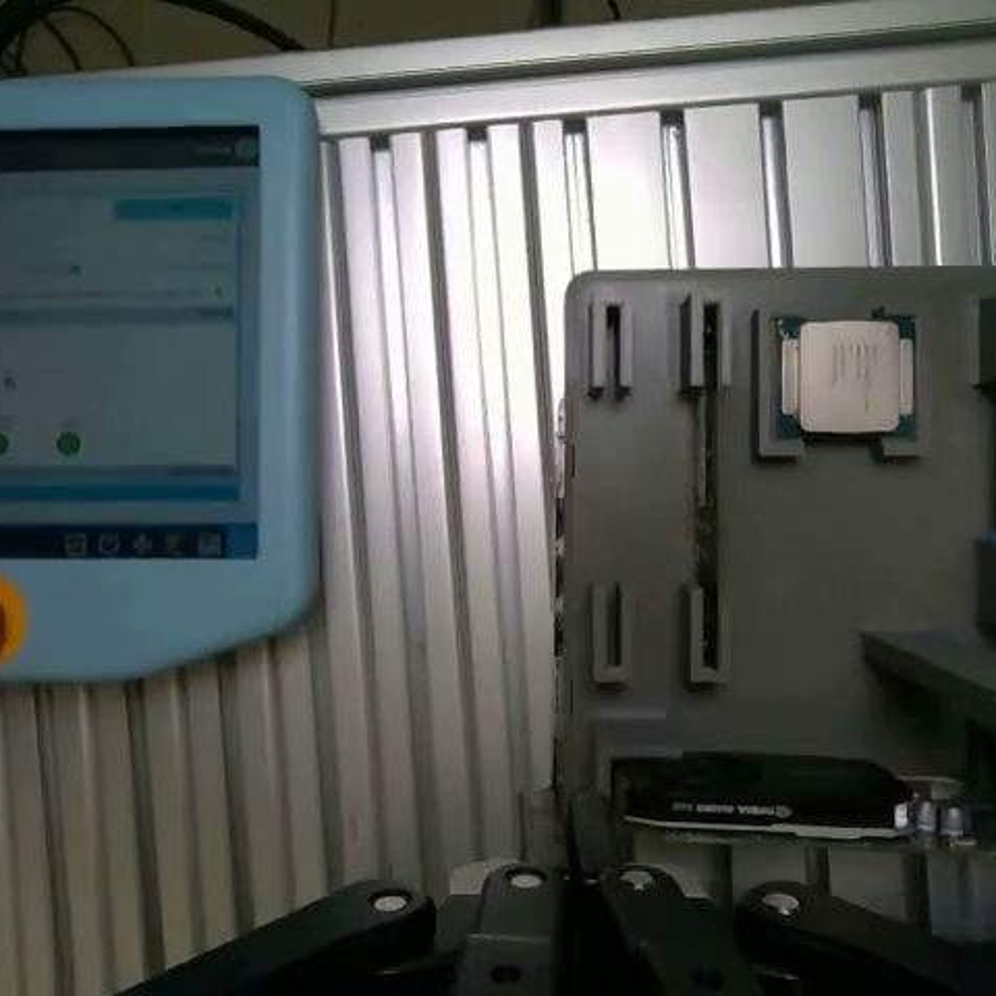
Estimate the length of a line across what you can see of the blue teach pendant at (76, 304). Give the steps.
Real span: about 22.5 cm
Edge pixels: (76, 84), (76, 679)
Span in the image = 679 - 84 = 595 px
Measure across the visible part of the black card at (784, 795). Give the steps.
Real span: about 9.5 cm
Edge pixels: (612, 787), (914, 802)
Span in the image = sqrt((914 - 612)^2 + (802 - 787)^2) = 302 px
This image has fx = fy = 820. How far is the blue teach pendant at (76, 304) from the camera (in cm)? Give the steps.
Distance from the camera = focal length * real span / span in the image = 820 * 22.5 / 595 = 31.0 cm
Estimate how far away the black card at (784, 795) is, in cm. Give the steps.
Distance from the camera = focal length * real span / span in the image = 820 * 9.5 / 302 = 25.8 cm
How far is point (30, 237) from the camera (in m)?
0.312
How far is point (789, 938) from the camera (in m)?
0.095
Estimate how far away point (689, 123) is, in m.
0.330
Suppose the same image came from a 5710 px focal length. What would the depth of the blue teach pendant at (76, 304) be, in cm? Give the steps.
Distance from the camera = focal length * real span / span in the image = 5710 * 22.5 / 595 = 215.9 cm
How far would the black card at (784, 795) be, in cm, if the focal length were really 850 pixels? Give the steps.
Distance from the camera = focal length * real span / span in the image = 850 * 9.5 / 302 = 26.7 cm
